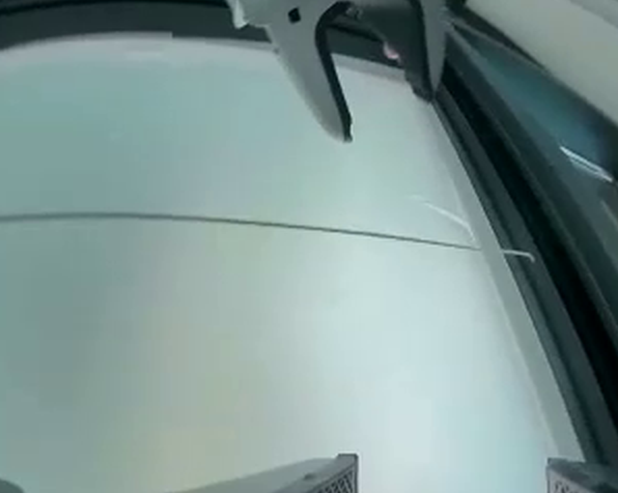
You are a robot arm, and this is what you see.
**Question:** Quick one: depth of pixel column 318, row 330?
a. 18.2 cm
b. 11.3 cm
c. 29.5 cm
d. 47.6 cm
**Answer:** a.

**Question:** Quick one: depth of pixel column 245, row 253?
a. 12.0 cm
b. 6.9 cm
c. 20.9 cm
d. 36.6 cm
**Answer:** c.

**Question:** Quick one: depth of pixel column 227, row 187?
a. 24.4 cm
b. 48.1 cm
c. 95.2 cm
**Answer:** a.

